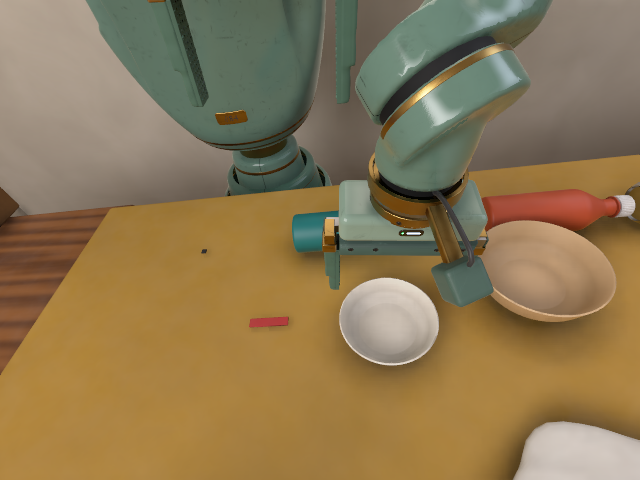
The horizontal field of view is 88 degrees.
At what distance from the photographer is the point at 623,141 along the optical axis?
1436mm

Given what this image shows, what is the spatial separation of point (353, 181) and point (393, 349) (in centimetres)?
20.0

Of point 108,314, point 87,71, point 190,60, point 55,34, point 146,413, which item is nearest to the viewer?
point 190,60

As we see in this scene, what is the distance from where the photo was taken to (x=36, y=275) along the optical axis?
568 millimetres

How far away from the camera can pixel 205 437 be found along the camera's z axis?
339 mm

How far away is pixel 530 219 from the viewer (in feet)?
1.38

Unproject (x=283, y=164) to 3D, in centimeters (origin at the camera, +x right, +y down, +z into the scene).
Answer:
(-9.0, -18.5, 81.6)

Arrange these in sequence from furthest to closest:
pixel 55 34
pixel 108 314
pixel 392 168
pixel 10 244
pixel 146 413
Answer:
pixel 55 34 > pixel 10 244 > pixel 108 314 > pixel 146 413 > pixel 392 168

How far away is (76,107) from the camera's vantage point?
53.61 inches

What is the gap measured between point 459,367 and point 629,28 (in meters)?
1.46

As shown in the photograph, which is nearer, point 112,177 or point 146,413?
point 146,413

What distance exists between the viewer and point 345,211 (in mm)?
255

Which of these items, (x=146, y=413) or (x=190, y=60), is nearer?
(x=190, y=60)

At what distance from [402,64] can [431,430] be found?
315 mm

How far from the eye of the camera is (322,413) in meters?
0.34

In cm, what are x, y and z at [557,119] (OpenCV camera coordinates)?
(97.6, -49.5, 136.8)

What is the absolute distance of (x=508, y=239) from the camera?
427 mm

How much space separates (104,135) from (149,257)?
48.76 inches

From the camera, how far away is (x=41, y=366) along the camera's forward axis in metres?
0.42

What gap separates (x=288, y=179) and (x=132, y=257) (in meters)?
0.42

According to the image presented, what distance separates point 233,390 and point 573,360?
0.36 metres

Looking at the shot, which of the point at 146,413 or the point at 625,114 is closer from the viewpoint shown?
the point at 146,413

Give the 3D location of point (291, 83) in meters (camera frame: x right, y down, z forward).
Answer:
(-0.052, -0.285, 0.607)
